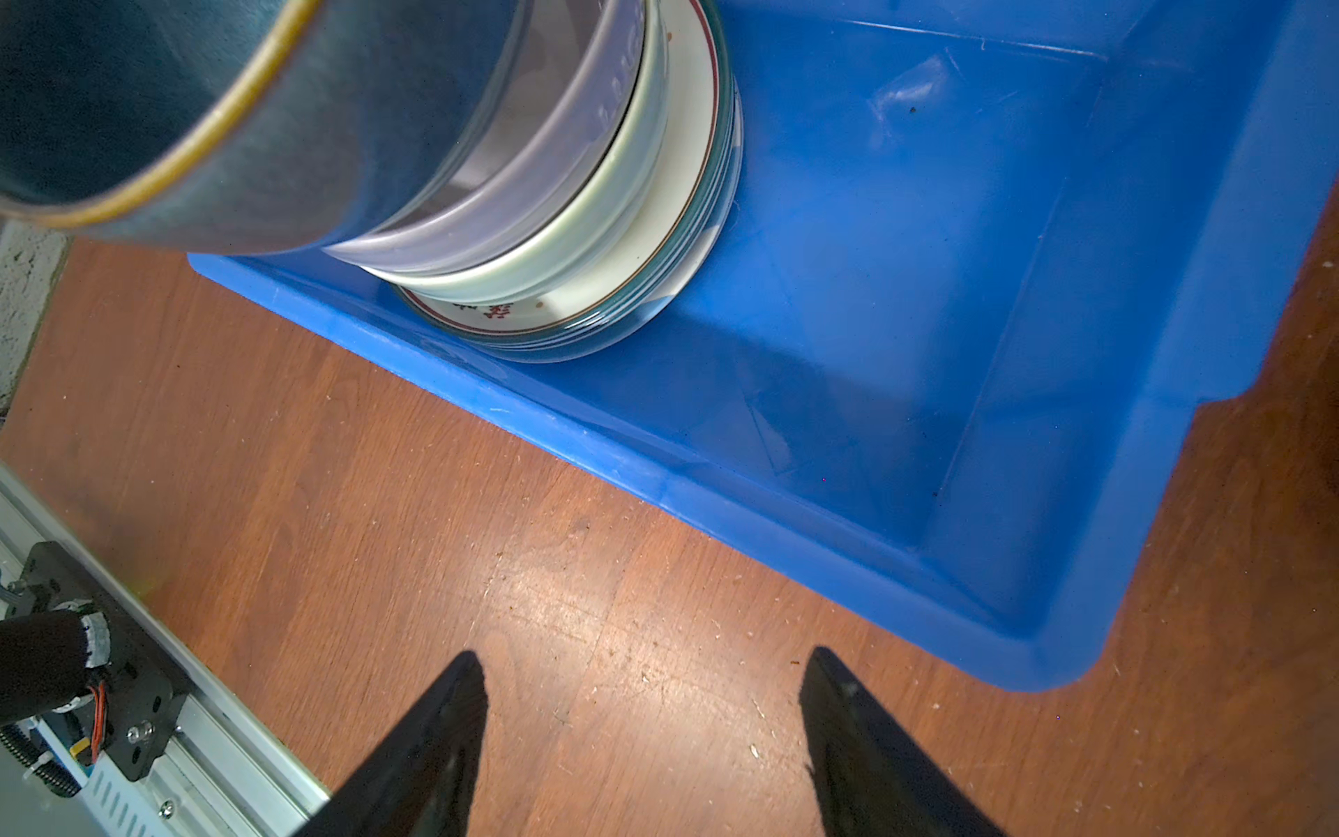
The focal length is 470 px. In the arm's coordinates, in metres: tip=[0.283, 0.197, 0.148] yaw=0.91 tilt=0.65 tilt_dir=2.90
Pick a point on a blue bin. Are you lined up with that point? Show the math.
Blue bin: at (1001, 266)
Going straight down, the gripper lands at: (723, 553)
Error right in the image ≈ 0.125 m
Error up in the image ≈ 0.118 m
Image right, in the arm's axes = (cos(yaw), sin(yaw)) = (cos(0.91), sin(0.91)) = (0.614, 0.790)
Image up, in the arm's axes = (-sin(yaw), cos(yaw)) = (-0.790, 0.614)
Move = error right × image right + error up × image up = 0.125 × (0.614, 0.790) + 0.118 × (-0.790, 0.614) = (-0.016, 0.171) m
New position = tip + move = (0.283, 0.197) + (-0.016, 0.171) = (0.267, 0.368) m
Distance to move = √((-0.016)² + 0.171²) = 0.172 m
Lined up (within 0.02 m)? 0.172 ≥ 0.02, so no
